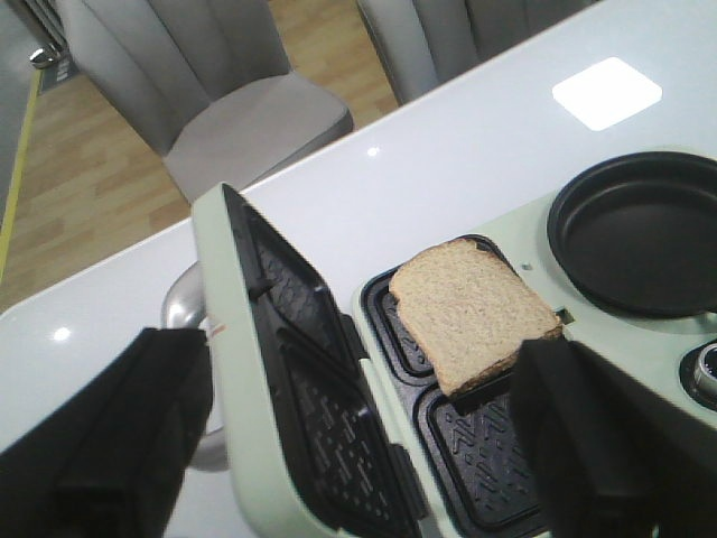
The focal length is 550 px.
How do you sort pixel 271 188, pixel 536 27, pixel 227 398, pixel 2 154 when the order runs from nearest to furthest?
pixel 227 398 → pixel 271 188 → pixel 536 27 → pixel 2 154

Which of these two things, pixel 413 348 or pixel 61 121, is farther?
pixel 61 121

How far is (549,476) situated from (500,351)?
0.346 meters

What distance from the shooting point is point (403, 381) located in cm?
44.4

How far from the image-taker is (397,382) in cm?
44.5

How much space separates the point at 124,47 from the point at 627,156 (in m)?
1.249

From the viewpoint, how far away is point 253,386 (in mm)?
268

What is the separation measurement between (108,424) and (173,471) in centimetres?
1.3

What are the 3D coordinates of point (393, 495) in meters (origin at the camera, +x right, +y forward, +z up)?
(0.021, 0.343, -0.156)

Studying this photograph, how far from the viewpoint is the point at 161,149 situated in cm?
145.7

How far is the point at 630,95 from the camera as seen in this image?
655 mm

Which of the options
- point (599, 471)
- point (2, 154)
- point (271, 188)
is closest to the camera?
point (599, 471)

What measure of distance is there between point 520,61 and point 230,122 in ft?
2.978

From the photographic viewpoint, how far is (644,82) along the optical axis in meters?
0.661

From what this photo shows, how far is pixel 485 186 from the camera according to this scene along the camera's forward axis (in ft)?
2.076

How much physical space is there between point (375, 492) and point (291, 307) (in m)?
0.125

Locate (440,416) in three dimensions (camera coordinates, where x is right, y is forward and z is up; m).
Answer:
(0.062, 0.421, -0.131)

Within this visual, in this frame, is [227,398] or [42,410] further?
[42,410]

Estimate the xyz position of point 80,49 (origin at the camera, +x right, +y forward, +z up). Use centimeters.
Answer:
(-63.2, 125.3, 43.9)

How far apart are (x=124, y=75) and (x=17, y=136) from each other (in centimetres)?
206.3

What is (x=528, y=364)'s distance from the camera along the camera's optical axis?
101 mm

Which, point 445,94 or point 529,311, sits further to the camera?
point 445,94

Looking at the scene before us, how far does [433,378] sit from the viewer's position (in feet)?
1.446
